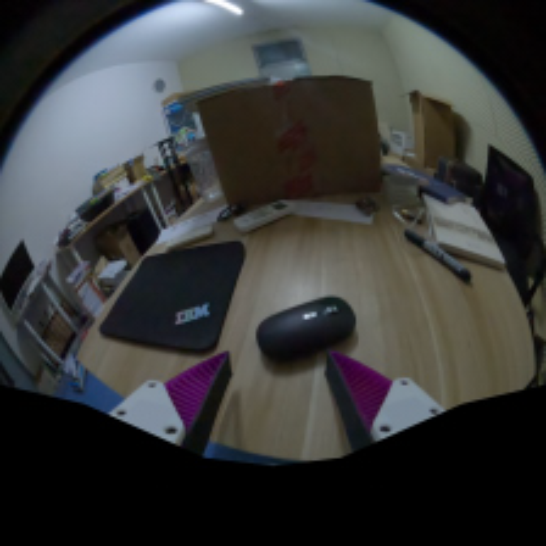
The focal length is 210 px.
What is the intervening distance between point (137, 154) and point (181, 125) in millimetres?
898

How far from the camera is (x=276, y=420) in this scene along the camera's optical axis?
156mm

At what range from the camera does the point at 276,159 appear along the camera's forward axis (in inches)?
17.51

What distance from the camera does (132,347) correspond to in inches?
9.62

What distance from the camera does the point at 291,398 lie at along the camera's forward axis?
171mm

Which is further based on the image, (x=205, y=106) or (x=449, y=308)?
(x=205, y=106)

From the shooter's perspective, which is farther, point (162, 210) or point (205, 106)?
point (162, 210)

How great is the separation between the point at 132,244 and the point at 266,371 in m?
2.342

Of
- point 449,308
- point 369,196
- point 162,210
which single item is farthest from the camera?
point 162,210

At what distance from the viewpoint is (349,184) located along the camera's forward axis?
0.471 metres

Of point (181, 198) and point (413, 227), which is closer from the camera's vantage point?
point (413, 227)

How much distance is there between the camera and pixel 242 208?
1.645 ft

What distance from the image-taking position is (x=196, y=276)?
13.12 inches

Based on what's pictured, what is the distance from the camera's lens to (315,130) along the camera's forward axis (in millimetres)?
387

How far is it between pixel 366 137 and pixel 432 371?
0.477m

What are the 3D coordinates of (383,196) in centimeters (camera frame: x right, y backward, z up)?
(27.4, -45.4, 18.9)

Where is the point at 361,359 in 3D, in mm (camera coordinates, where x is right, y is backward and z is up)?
(88, -186, -86)

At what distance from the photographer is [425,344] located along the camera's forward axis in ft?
0.571

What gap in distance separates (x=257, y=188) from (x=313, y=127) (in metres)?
0.205

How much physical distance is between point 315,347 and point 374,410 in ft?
0.414

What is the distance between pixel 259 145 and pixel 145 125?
317.5 cm

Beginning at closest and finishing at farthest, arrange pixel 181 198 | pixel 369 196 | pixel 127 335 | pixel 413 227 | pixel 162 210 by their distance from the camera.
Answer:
pixel 127 335 → pixel 413 227 → pixel 369 196 → pixel 162 210 → pixel 181 198

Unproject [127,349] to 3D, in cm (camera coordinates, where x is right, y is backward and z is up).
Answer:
(-21.2, -24.1, -11.3)
